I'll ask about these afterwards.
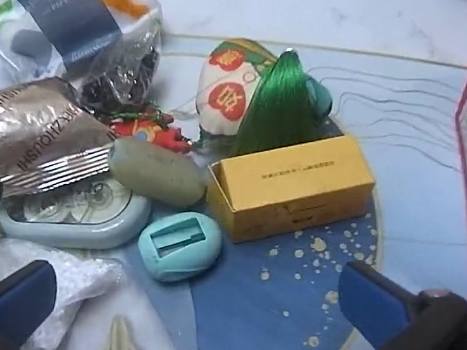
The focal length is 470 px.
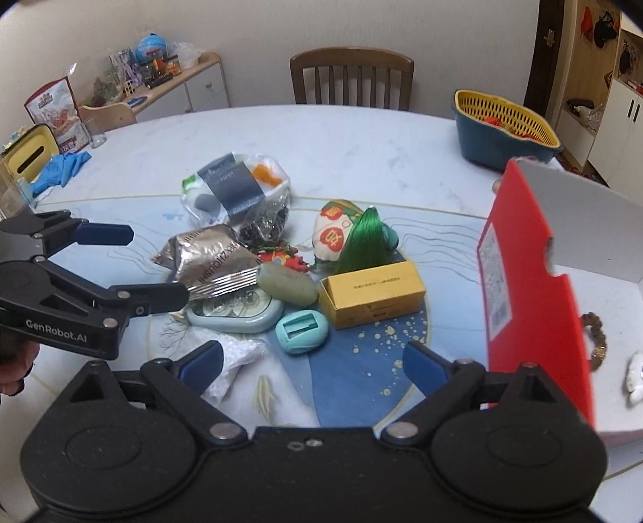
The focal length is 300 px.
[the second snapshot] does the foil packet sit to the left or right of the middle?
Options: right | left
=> left
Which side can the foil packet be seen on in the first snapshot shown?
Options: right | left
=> left
